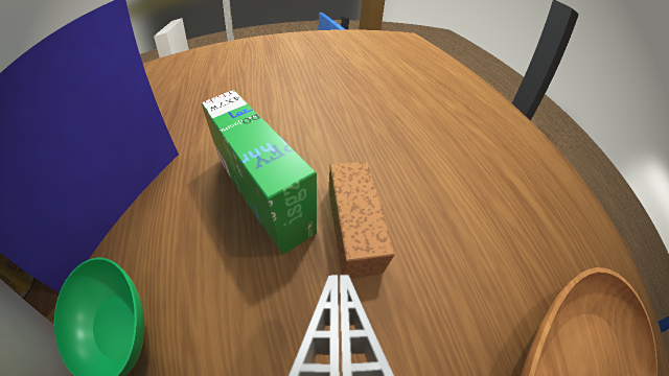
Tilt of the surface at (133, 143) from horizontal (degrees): 90°
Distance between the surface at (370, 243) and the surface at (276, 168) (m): 0.072 meters
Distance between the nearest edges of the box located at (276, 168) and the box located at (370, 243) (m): 0.014 meters
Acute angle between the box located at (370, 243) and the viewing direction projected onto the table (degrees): 11°
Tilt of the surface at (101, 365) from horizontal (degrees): 38°
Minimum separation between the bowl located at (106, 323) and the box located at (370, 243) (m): 0.138 meters
